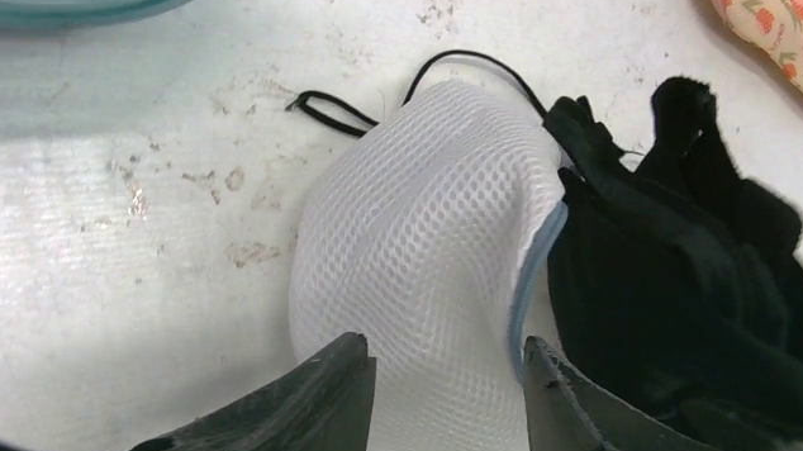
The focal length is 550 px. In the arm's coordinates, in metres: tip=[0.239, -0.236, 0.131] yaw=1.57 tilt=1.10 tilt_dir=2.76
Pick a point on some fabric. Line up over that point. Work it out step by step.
Fabric: pixel (433, 210)
Going straight down, the gripper lands at: (296, 339)
Gap right in the picture: about 0.012 m
Gap up in the picture: about 0.044 m
Picture right, in the arm's axes = (cos(yaw), sin(yaw)) = (cos(1.57), sin(1.57)) = (0.001, 1.000)
Picture up, in the arm's axes = (-sin(yaw), cos(yaw)) = (-1.000, 0.001)
Move = gap right * picture right + gap up * picture up = 0.012 * (0.001, 1.000) + 0.044 * (-1.000, 0.001) = (-0.044, 0.012) m
New position = tip + move = (0.239, -0.236) + (-0.044, 0.012) = (0.195, -0.224) m
Distance to move = sqrt((-0.044)^2 + 0.012^2) = 0.046 m
Lined up before moving (within 0.02 m)? 0.046 >= 0.02, so no
